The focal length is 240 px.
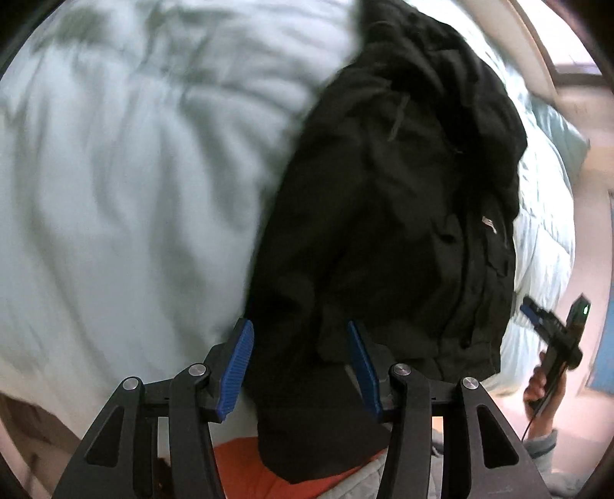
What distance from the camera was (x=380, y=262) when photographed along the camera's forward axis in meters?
0.18

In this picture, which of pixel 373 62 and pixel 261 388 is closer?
pixel 261 388

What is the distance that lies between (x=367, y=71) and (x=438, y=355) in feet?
1.07

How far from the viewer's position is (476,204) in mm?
287

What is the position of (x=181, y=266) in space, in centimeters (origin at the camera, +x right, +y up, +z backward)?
(-7.2, -0.4, -12.7)

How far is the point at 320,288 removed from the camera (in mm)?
163

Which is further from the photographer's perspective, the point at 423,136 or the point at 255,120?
the point at 423,136

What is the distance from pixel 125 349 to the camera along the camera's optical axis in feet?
0.37

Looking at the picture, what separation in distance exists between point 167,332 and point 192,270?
4.4 cm

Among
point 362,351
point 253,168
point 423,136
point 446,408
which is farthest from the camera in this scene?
point 423,136

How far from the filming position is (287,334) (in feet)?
0.47

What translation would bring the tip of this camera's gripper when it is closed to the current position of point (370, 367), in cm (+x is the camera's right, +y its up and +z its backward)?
(2.6, -0.5, 5.2)

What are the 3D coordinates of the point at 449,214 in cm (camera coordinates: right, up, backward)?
(18.3, 5.6, -24.9)

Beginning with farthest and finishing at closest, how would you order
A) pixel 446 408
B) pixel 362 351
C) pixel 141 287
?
pixel 141 287 > pixel 362 351 > pixel 446 408

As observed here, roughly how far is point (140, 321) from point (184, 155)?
0.348 ft

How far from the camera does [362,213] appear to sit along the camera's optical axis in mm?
170

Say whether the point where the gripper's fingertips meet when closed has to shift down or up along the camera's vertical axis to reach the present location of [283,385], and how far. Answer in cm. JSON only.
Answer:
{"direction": "down", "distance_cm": 4.9}

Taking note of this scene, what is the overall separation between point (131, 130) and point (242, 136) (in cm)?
7.8

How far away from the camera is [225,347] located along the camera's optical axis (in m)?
0.09

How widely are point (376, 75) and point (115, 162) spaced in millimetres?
230

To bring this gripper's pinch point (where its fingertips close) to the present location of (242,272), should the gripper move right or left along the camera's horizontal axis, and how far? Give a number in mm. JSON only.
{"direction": "left", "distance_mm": 36}

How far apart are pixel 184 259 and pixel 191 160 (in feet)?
0.20

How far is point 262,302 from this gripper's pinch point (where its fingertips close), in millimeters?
30

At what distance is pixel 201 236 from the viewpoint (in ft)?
0.43

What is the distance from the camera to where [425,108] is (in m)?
0.21

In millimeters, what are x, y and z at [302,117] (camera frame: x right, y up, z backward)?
(0, 104, -152)

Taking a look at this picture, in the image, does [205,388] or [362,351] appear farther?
[362,351]
